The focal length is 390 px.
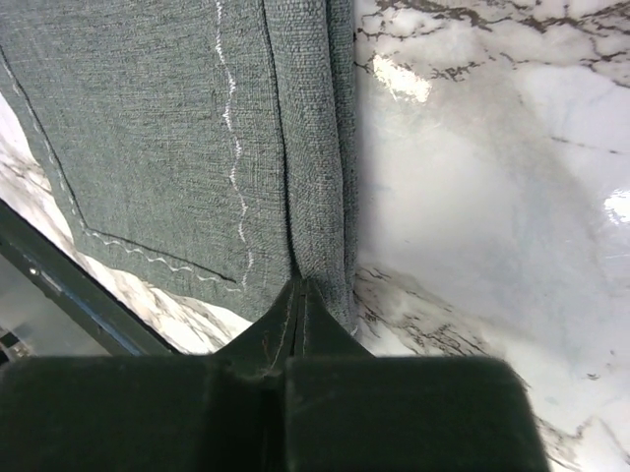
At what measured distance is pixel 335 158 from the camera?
0.13 metres

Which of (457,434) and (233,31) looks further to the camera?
(233,31)

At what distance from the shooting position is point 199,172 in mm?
178

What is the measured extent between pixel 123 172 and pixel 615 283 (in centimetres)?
23.3

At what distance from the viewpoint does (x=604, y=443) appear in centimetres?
14.3

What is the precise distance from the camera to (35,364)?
0.03 m

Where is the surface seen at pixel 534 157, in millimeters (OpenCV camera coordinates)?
(60, -22, 106)

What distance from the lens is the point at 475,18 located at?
0.10 metres

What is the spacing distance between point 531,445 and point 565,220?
0.328 feet

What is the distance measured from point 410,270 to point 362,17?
0.09m

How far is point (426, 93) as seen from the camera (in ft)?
0.37

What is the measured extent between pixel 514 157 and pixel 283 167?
0.08 meters

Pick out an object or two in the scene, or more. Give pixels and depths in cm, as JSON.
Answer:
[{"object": "doubled hem", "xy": [313, 216], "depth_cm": 14.1}]

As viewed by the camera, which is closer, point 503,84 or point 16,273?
point 503,84

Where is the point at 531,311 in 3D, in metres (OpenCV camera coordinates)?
(0.073, 0.025, 0.131)

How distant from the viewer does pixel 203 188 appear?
7.18 inches

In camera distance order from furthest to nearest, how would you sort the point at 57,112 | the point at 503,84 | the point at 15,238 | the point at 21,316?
1. the point at 21,316
2. the point at 15,238
3. the point at 57,112
4. the point at 503,84

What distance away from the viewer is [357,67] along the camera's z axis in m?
0.12
